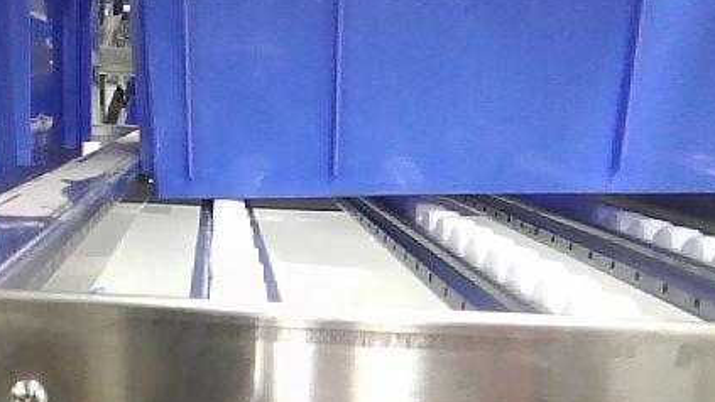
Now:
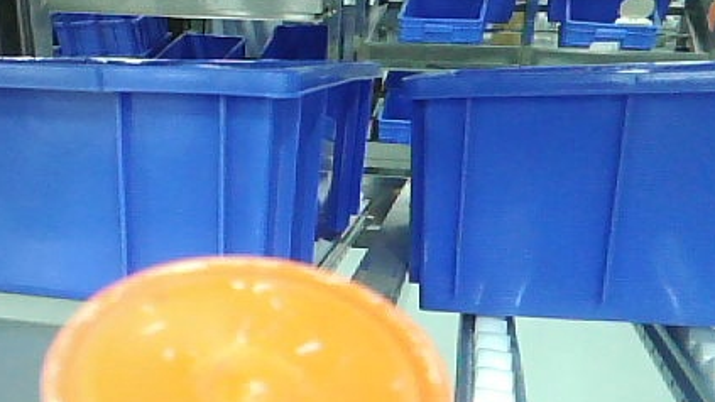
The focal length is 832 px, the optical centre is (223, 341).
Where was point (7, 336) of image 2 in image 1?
out of view
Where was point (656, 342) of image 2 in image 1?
[388, 213]
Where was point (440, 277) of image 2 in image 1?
[173, 159]
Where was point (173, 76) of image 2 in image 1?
out of view
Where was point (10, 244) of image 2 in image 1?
out of view
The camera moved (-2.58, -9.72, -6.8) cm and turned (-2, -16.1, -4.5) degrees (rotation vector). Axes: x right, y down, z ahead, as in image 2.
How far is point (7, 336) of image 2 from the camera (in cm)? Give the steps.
Match in image 1: out of view, so can't triangulate
Depth: about 52.8 cm
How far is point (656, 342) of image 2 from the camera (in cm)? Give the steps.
Match in image 1: (388, 213)
Lens distortion: small
Without the rotation = (388, 213) rotated by (2, 16.1, 4.5) degrees = (667, 192)
Parallax in y = 192 - 342 = -150 px
Pixels from centre = 192 - 341 = -149 px
Depth = (focal length * move down - pixels from centre * move ahead) / parallax = (832 * (-9.72) - (-149) * (-6.8)) / (-150) = (-8087.04 - 1013.2) / (-150) = -9100.24 / (-150) = 60.7 cm
